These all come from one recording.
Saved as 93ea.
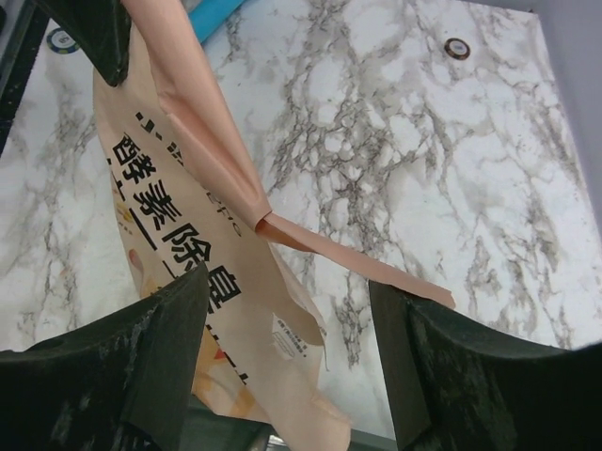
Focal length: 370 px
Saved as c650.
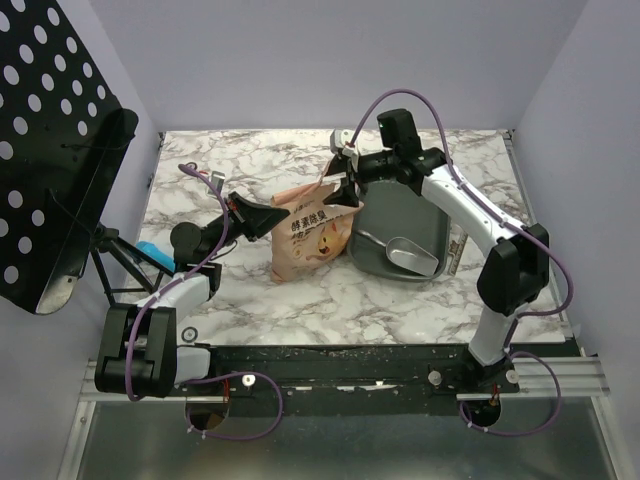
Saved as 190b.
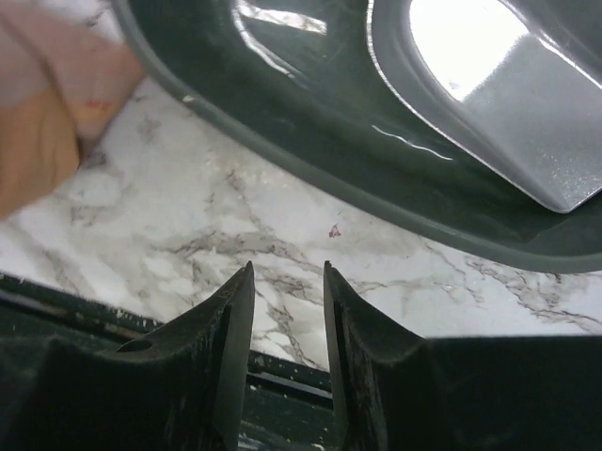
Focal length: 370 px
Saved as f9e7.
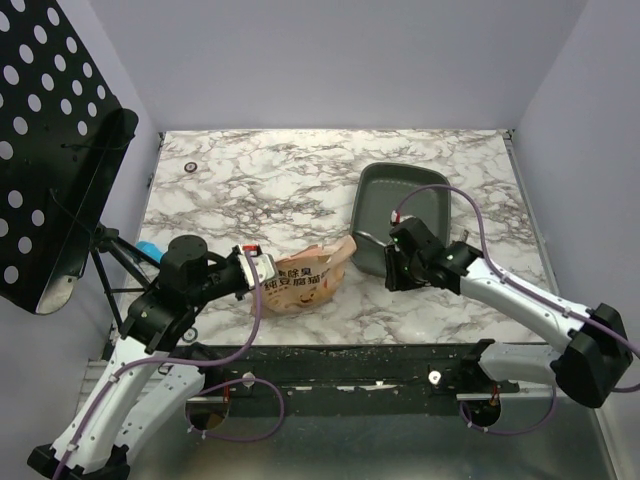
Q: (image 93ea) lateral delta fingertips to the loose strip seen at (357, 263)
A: 0.024 m right
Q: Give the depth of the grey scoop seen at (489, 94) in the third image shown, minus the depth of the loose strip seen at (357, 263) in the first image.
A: 0.066 m
